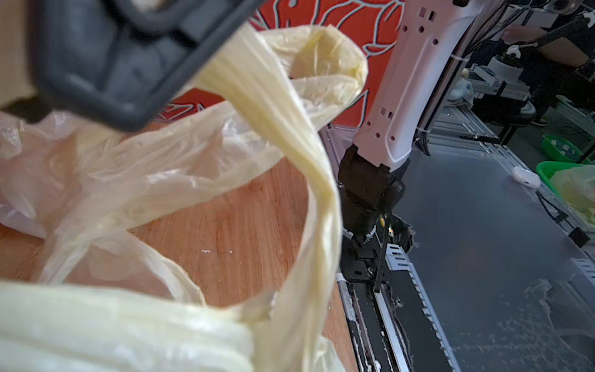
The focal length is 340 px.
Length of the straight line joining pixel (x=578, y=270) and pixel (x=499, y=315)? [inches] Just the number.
9.1
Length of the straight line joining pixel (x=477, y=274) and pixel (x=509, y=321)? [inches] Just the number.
2.8
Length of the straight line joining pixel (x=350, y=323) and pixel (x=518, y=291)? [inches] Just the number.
11.6
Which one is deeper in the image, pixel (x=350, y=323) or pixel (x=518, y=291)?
pixel (x=518, y=291)
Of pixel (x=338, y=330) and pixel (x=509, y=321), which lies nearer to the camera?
pixel (x=338, y=330)
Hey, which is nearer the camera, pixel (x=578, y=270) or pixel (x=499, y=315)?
pixel (x=499, y=315)
